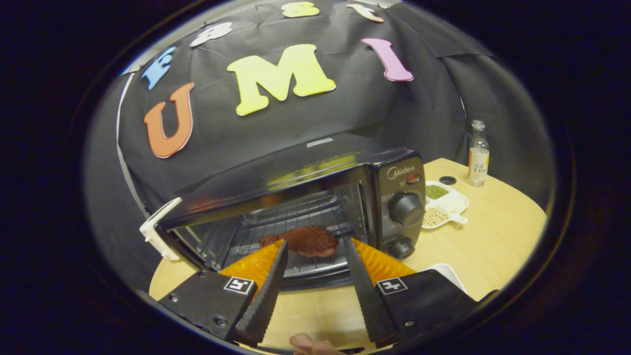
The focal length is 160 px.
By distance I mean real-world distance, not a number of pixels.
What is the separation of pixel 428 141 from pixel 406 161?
24.74 inches

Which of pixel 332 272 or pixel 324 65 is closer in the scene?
pixel 332 272

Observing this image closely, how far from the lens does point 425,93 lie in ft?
1.588

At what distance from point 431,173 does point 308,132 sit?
0.435m

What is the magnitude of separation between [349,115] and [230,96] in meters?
0.420

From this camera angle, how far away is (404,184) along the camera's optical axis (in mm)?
126

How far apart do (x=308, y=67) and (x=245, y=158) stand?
0.432m

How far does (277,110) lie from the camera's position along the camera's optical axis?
0.455 m

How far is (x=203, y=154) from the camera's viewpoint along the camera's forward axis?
17.30 inches

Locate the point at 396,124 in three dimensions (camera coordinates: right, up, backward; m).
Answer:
(0.293, 0.246, -0.522)

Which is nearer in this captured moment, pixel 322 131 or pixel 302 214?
pixel 302 214

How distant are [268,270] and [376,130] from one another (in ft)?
1.856

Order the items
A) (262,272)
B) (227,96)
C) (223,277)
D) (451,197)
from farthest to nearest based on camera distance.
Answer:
(227,96) > (451,197) > (262,272) > (223,277)

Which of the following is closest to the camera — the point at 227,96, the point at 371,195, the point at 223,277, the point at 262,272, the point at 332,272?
the point at 223,277

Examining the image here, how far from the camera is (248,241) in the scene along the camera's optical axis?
0.266 m

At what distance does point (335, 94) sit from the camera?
46.3 centimetres

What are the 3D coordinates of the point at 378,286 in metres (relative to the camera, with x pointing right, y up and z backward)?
(0.031, -0.066, -0.062)

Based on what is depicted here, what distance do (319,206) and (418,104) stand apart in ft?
2.043

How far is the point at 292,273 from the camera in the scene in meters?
0.188

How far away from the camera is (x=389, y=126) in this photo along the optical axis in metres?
0.521

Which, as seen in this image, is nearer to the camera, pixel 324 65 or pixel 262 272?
pixel 262 272

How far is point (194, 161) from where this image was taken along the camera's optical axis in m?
0.436

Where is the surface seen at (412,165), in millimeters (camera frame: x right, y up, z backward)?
(81, 14, -121)
